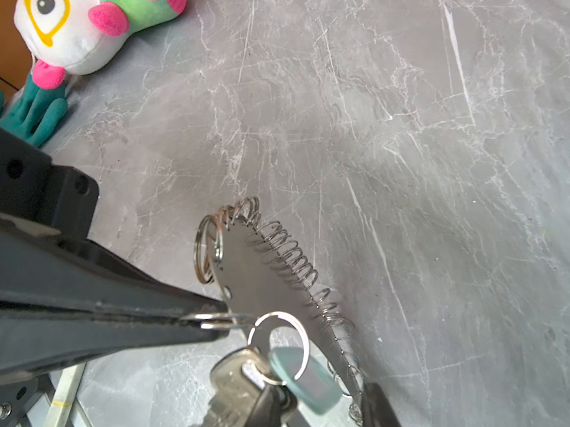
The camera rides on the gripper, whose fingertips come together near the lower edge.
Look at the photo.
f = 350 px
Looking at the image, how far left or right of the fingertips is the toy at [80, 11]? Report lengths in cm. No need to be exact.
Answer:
26 cm to the left
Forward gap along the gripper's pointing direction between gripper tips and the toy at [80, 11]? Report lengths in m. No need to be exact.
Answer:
0.35 m
